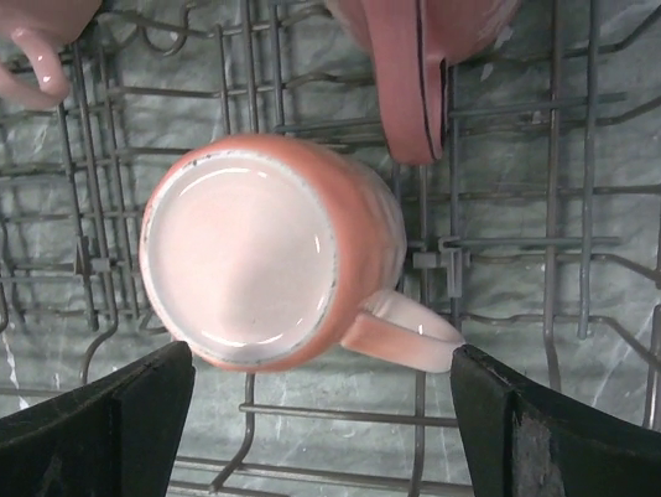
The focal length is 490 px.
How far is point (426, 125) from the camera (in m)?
0.164
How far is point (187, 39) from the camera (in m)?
0.252
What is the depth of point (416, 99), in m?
0.155
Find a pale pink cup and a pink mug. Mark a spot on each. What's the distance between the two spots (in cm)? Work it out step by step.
Pale pink cup: pixel (274, 236), depth ≈ 15.3 cm
Pink mug: pixel (40, 25), depth ≈ 23.3 cm
Offset in the image plane ≈ 16.7 cm
Depth offset = 23.3 − 15.3 = 8.0 cm
Straight-line distance = √(offset in the image plane² + depth offset²) = √(16.7² + 8.0²) = 18.5 cm
